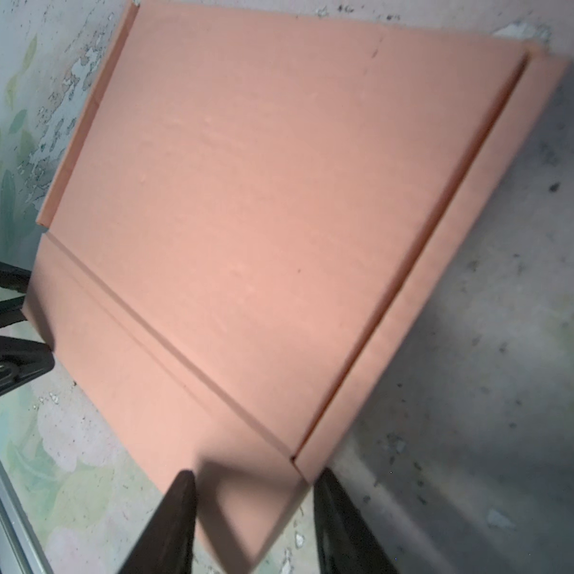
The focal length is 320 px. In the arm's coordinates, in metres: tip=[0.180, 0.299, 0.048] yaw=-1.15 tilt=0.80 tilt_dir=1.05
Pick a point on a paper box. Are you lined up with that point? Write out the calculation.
Paper box: at (288, 156)
Spot straight below the gripper: (246, 485)
Gap right in the picture ≈ 0.019 m
Gap up in the picture ≈ 0.087 m
Picture right, in the arm's axes = (cos(yaw), sin(yaw)) = (cos(-1.15), sin(-1.15)) = (0.408, -0.913)
Picture up, in the arm's axes = (-sin(yaw), cos(yaw)) = (0.913, 0.408)
Move = gap right × picture right + gap up × picture up = 0.019 × (0.408, -0.913) + 0.087 × (0.913, 0.408) = (0.087, 0.018) m
Target = tip + move = (0.180, 0.299) + (0.087, 0.018) = (0.267, 0.317) m
Distance to move = √(0.087² + 0.018²) = 0.089 m
Lined up (within 0.02 m)? 0.089 ≥ 0.02, so no
